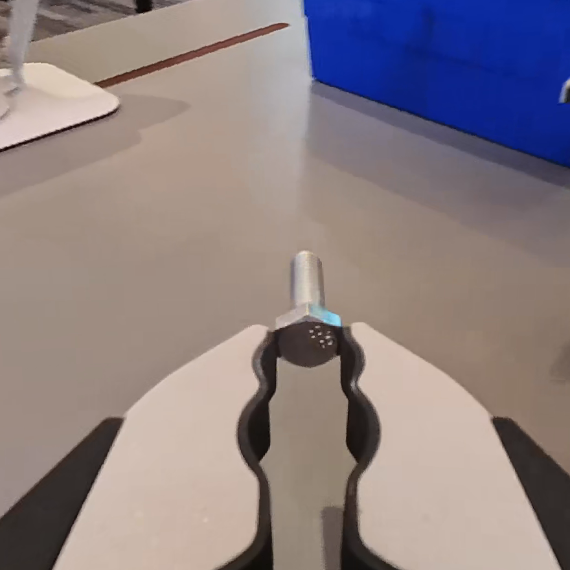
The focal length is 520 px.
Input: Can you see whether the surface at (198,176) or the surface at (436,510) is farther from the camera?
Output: The surface at (198,176)
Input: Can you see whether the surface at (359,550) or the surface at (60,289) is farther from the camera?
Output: The surface at (60,289)
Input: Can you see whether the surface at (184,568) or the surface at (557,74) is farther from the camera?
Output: The surface at (557,74)
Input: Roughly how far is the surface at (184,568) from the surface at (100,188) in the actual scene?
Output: 353 millimeters
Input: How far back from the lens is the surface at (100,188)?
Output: 383 millimeters
